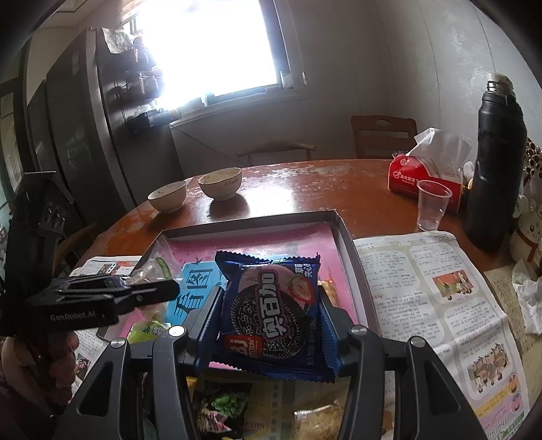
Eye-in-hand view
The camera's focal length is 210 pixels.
Q1. What depth would a depth sensor at the camera report for the spot at column 381, row 150?
A1. 39.3 inches

Q2. How much more distant than the spot at column 122, row 249 is the spot at column 278, row 179?
A2. 6.9 inches

Q3. how about the spot at column 307, row 323, is it farther than 2 inches from the camera
Reply YES or NO.
A3. YES

Q4. Quick one: depth of the spot at column 345, row 314?
A4. 3.5 inches

Q5. camera to the spot at column 424, row 256 distance pls
A5. 9.4 inches

